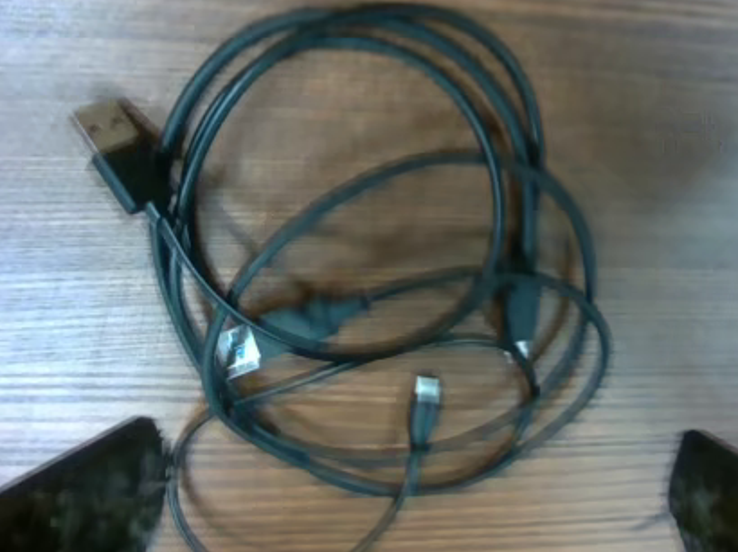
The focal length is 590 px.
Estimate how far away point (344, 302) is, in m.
0.19
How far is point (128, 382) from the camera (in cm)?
19.1
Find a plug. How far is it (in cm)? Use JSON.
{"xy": [119, 132], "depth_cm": 15.4}
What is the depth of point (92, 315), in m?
0.18
